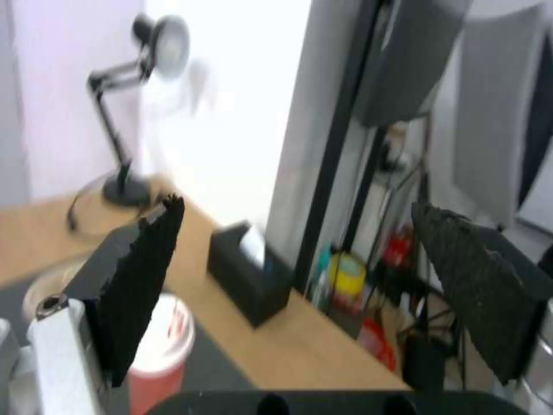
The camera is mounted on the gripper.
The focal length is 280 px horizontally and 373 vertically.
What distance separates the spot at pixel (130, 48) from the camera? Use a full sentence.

From the viewpoint of this photo, the spot at pixel (130, 48) is 107.2 cm away.

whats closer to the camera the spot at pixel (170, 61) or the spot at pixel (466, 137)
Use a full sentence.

The nearer to the camera, of the spot at pixel (170, 61) and the spot at pixel (466, 137), is the spot at pixel (170, 61).

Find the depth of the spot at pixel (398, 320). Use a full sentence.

The spot at pixel (398, 320) has a depth from the camera of 193.3 cm.

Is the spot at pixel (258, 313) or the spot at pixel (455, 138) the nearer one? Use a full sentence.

In the comparison between the spot at pixel (258, 313) and the spot at pixel (455, 138), the closer to the camera is the spot at pixel (258, 313).

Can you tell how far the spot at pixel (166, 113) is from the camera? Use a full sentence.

The distance between the lens and the spot at pixel (166, 113) is 105.1 cm.

